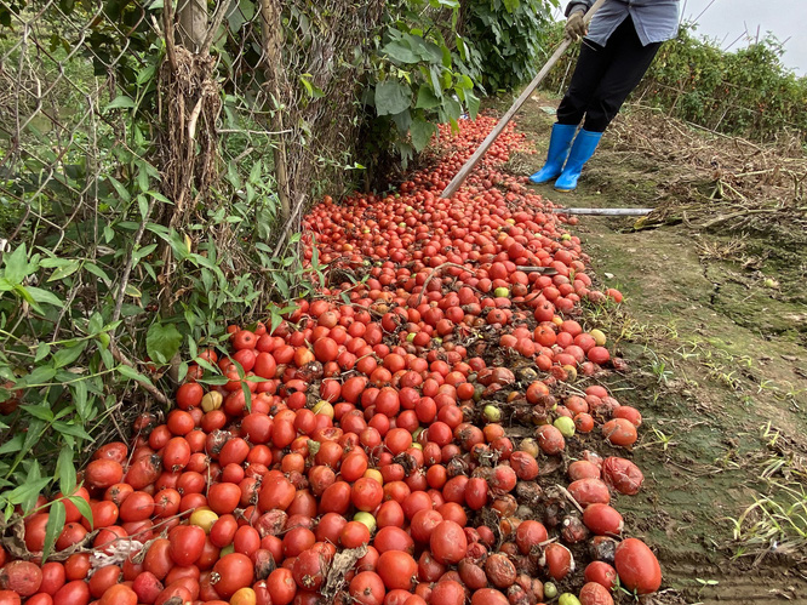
delta depth the dark trousers @ [605, 78] vs pixel [514, 414]? Tell me briefly. -> The depth of the dark trousers @ [605, 78] exceeds that of pixel [514, 414] by 3.8 feet.
delta depth pixel [474, 9] vs pixel [680, 523]? Tell me briefly. -> The depth of pixel [474, 9] exceeds that of pixel [680, 523] by 8.4 feet.
delta depth the wooden handle @ [550, 63] vs pixel [1, 558]? Tell me briefly. -> The depth of the wooden handle @ [550, 63] exceeds that of pixel [1, 558] by 4.8 feet.
Quick check: how far is the wooden handle @ [550, 63] from the dark trousers @ [605, 78]? Tell me briefly. -> From the wooden handle @ [550, 63] to the dark trousers @ [605, 78] it is 0.8 feet.
Give me the direct distance from pixel [474, 9] to pixel [1, 558]. Tell me briefly. -> Between pixel [474, 9] and pixel [1, 558], the distance is 12.0 feet.
Between pixel [514, 414] and pixel [680, 523], what's the distance? Tell me briefly. -> The Euclidean distance from pixel [514, 414] to pixel [680, 523] measures 1.3 feet.
